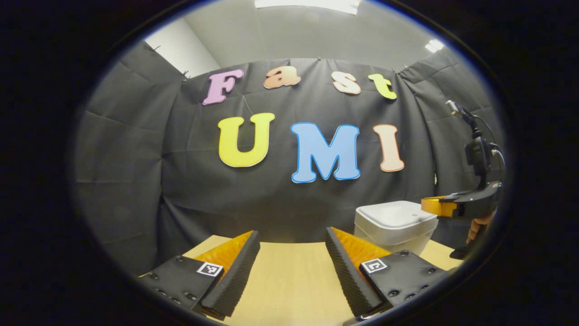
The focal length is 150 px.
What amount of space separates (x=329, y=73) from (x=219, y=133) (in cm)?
72.1

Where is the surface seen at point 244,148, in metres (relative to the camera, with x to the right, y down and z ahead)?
(-0.205, -0.103, 0.661)

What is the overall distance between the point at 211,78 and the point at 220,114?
354 millimetres

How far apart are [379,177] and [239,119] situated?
0.780 m

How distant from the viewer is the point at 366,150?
0.638 meters

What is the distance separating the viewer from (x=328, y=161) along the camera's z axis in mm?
649

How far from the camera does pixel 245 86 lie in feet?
2.139

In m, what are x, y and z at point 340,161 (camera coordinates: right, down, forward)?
(0.246, -0.029, 0.647)

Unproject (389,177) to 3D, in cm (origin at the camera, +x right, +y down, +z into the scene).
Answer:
(52.6, 5.8, 61.5)

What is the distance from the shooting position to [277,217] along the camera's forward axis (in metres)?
0.660

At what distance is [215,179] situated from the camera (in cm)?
66.1

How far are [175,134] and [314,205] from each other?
36.33 inches

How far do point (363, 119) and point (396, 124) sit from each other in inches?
9.31

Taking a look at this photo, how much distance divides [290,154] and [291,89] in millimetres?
388

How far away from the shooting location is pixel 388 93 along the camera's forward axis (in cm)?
62.3

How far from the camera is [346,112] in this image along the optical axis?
0.642 m

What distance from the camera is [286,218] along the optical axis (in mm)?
660

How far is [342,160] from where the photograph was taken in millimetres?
647
